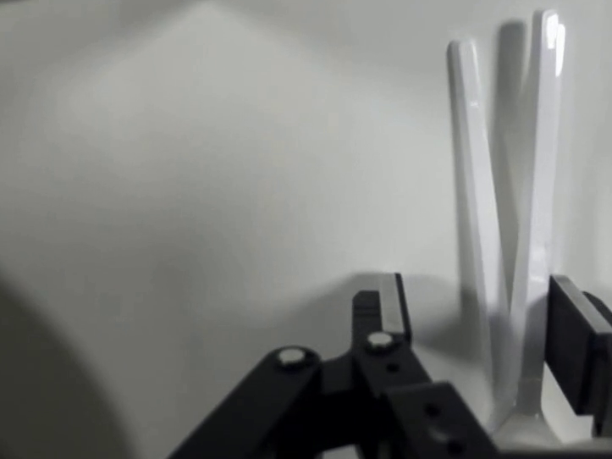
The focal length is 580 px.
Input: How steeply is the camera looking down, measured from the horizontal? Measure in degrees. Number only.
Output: 71
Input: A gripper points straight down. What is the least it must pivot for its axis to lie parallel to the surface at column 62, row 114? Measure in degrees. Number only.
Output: 90
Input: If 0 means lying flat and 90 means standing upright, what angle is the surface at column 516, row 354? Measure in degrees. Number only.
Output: 21
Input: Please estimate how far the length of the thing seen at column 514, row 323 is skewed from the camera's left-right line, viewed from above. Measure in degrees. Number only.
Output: 84
